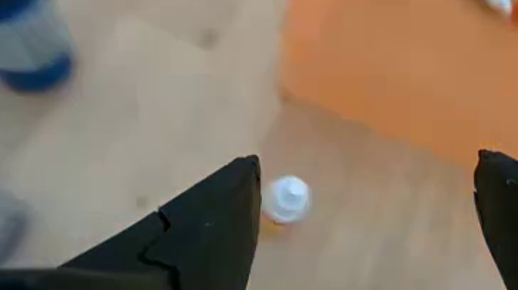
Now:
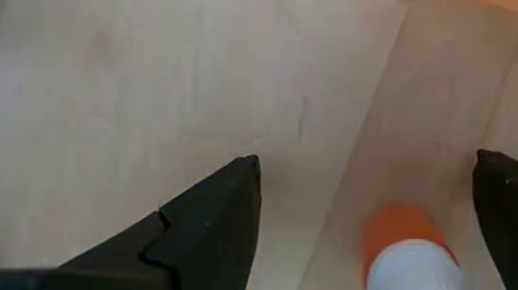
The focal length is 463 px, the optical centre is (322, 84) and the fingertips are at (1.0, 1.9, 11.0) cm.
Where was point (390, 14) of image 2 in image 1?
[274, 111]
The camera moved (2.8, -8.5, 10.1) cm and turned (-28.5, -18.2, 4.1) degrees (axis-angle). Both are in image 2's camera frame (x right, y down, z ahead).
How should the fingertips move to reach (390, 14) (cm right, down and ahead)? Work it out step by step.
Match in image 1: (274, 111)
Lens distortion: small
With the camera's turn undone = (274, 111) rotated by (28.5, 18.2, -4.1) degrees = (422, -139)
Parallax in y = -139 − 14 = -153 px
Pixels from centre = -139 − 84 = -223 px
Depth = (focal length × move down − pixels from centre × move ahead) / parallax = (463 × (-8.5) − (-223) × 10.1) / (-153) = (-3935.5 − (-2252.3)) / (-153) = -1683.2 / (-153) = 11.0 cm
Right of the camera = (x − centre x) × depth / focal length = (390 − 322) × 11.0 / 463 = 1.6 cm
Down from the camera = (y − centre y) × depth / focal length = (14 − 84) × 11.0 / 463 = -1.7 cm
From the fingertips = (right, down, depth) − fingertips = (1.6, -1.7, 11.0) − (1.0, 1.9, 11.0) = (0.6, -3.6, 0.0) cm
Between the fingers? no
